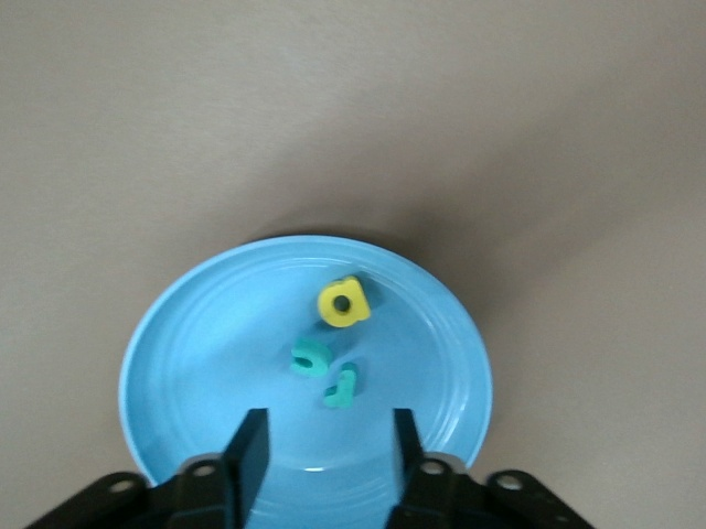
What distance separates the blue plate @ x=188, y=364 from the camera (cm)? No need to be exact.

24 cm or so.

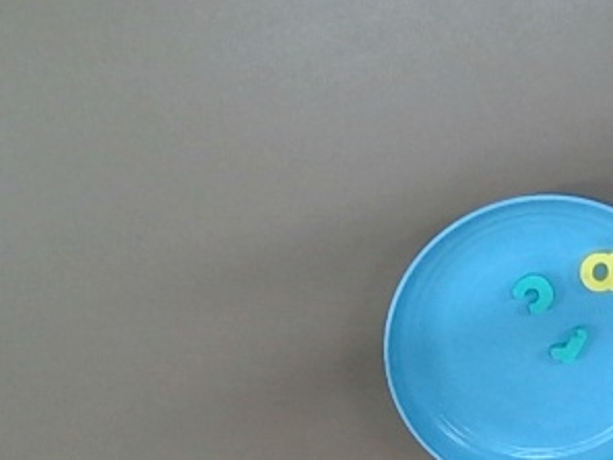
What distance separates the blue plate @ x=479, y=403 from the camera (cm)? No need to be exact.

50 cm or so.

